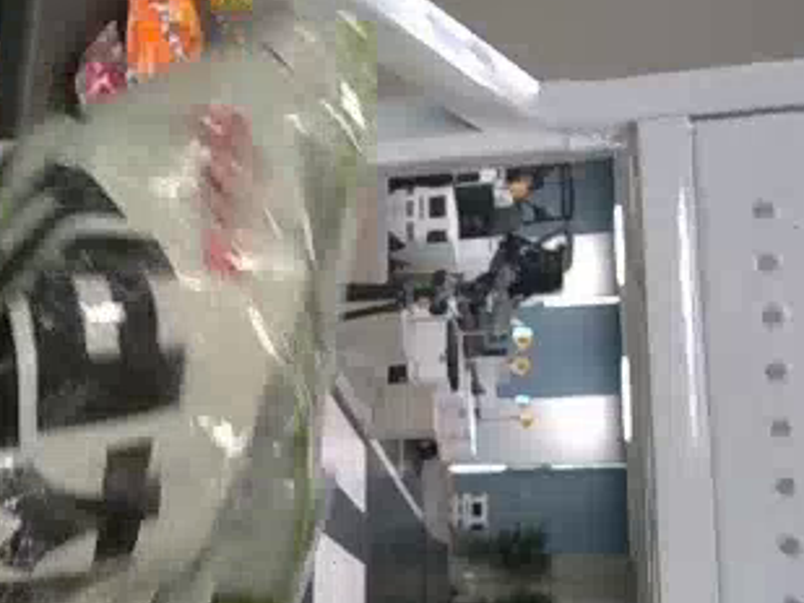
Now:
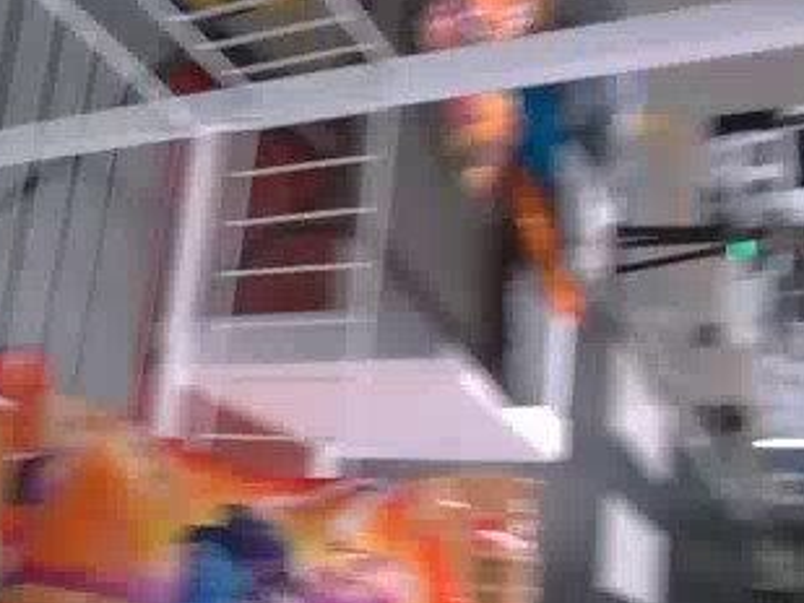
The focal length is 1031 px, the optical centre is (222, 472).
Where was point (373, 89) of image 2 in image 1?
out of view
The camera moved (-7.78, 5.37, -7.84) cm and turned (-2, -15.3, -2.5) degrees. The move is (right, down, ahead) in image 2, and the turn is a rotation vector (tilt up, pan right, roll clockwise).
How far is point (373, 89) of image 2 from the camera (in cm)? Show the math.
In image 1: out of view, so can't triangulate
Depth by eye ≈ 46.6 cm
